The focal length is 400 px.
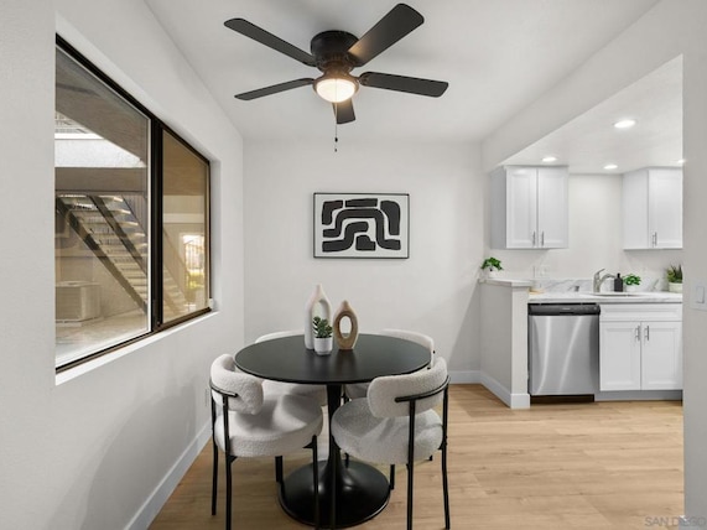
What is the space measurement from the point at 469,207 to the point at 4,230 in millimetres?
3934

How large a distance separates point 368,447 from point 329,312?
80cm

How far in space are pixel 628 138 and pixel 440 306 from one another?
85.6 inches

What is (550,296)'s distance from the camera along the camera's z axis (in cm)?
372

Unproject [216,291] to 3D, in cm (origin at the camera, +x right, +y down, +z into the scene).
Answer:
(-115, 22, 330)

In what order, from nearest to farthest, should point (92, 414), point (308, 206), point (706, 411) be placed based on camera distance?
point (92, 414) < point (706, 411) < point (308, 206)

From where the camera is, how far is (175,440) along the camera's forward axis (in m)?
2.31

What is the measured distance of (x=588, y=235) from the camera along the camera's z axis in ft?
14.5

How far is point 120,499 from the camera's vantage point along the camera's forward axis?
170 cm

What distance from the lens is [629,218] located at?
14.2ft

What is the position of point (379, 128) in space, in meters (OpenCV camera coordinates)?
(0.24, -1.28, 3.76)

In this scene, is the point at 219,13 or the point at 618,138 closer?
the point at 219,13

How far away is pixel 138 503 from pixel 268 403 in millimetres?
727

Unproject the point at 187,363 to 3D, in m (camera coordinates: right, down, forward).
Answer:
(-1.06, 0.63, 2.51)

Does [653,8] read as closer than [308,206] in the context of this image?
Yes

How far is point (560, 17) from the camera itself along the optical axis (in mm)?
2098

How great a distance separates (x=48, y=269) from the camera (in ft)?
4.24

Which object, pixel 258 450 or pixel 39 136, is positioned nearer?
pixel 39 136

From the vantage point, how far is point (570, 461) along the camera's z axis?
2.64 meters

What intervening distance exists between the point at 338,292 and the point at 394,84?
2382 millimetres

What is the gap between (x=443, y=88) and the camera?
2170 mm

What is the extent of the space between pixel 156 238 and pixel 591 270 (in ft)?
14.1

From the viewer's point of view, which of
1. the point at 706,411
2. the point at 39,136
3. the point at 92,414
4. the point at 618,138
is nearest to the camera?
the point at 39,136
